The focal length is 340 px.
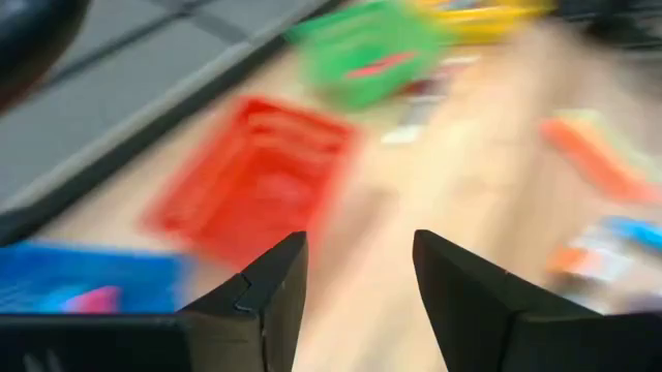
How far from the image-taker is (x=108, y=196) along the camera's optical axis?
296mm

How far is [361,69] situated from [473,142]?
16.0cm

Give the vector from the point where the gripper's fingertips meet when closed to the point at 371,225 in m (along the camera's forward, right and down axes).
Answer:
(0.198, 0.025, 0.015)

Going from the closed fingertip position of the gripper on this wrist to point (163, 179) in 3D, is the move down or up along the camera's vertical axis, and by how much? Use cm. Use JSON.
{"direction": "up", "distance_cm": 2.8}

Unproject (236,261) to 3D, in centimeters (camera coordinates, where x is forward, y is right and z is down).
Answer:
(25.7, -7.4, 5.6)

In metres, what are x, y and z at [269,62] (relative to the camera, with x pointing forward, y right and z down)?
(0.419, -0.080, -0.159)

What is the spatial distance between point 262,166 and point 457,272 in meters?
0.270

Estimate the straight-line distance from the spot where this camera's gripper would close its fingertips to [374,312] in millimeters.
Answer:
176

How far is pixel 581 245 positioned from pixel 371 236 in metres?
0.205

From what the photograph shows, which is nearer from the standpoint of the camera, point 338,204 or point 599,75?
point 338,204

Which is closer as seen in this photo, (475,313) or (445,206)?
(475,313)

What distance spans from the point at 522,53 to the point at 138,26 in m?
1.999

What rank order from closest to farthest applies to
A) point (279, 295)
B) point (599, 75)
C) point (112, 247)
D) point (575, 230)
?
point (279, 295)
point (112, 247)
point (575, 230)
point (599, 75)

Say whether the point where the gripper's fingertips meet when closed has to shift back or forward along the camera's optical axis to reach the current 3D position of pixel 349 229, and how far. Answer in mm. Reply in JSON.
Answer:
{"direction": "forward", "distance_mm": 194}

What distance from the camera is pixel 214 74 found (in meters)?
0.371

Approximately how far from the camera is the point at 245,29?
1879 mm

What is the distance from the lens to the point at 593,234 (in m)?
0.326

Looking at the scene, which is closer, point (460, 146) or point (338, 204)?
point (338, 204)

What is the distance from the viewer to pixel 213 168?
28.0 cm

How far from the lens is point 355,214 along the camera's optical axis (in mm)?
312

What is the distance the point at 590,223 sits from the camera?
33.3cm

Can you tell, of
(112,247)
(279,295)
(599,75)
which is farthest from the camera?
(599,75)

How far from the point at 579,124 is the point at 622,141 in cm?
5.2

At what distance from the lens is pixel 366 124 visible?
37.8 centimetres

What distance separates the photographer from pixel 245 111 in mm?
305

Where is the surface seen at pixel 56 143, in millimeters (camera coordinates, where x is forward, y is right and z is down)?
(1338, -1118, -186)

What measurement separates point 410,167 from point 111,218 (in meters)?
0.282
